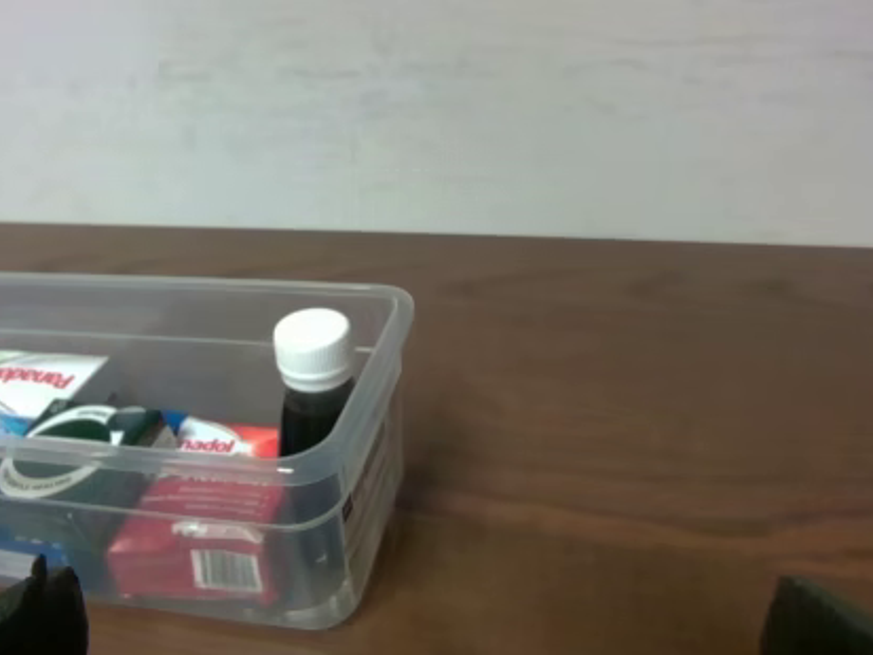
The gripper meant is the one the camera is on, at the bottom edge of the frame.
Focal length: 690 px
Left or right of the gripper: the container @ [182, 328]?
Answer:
left
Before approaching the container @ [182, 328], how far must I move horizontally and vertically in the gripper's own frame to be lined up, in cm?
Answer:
left by 12.5 / down by 5.2
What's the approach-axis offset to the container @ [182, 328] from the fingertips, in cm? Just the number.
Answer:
25.8
